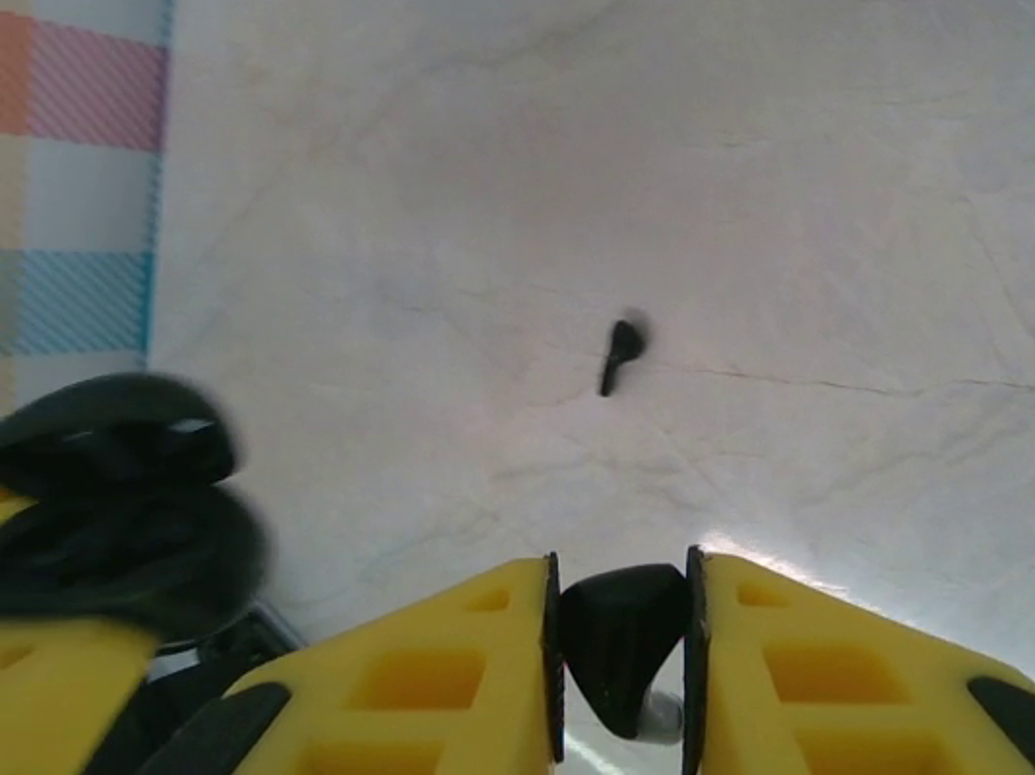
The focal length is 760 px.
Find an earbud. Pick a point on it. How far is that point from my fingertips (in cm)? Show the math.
Where the fingertips would meet: at (623, 599), depth ≈ 9.3 cm
Earbud: at (625, 620), depth ≈ 8.3 cm
Ahead = object depth − fingertip depth = 8.3 − 9.3 = -1.0 cm
Right of the fingertips ≈ 0.0 cm
Down from the fingertips ≈ -0.1 cm
Total distance = √(ahead² + right² + down²) = √((-1.0)² + 0.0² + (-0.1)²) = 1.0 cm
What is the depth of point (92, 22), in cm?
58.6
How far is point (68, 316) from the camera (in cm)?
62.3
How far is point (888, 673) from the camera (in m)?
0.064
